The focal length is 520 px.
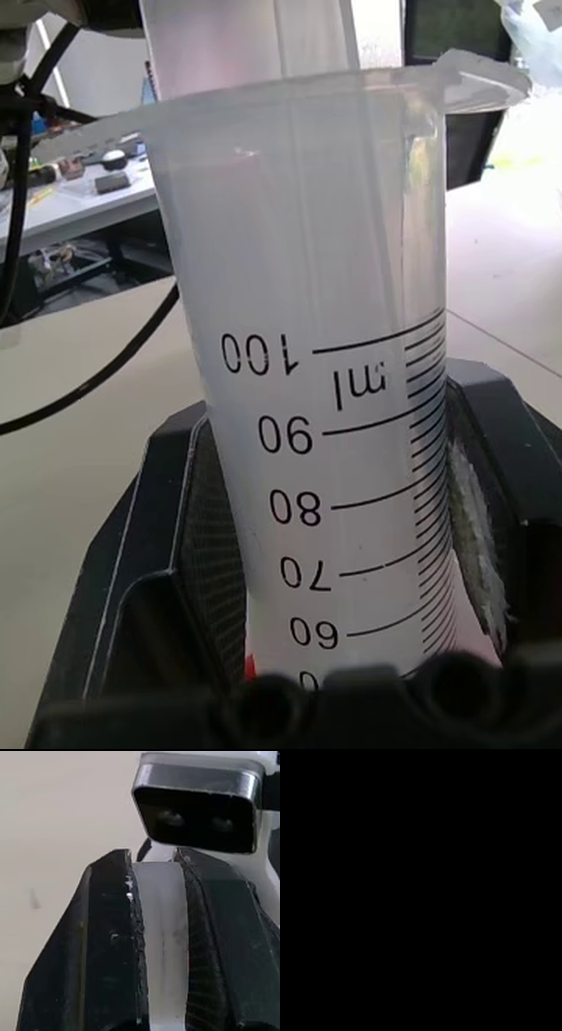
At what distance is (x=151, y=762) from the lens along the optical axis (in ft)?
0.520

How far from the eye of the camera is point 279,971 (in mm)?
69

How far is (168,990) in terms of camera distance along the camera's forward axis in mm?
85

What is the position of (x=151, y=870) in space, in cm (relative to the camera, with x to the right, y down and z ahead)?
(0.2, -0.4, 9.2)

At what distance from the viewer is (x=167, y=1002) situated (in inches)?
3.38

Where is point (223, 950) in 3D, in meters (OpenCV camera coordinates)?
(0.011, 0.008, 0.070)

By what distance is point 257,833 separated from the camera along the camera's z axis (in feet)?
0.544

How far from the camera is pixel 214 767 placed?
0.503 ft

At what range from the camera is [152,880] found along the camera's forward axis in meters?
0.089

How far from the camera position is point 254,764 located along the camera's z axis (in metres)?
0.151

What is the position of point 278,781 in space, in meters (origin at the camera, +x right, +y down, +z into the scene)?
(0.042, -0.033, 0.156)

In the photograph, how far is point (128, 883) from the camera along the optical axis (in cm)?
8.3

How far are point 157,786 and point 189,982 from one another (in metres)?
0.087
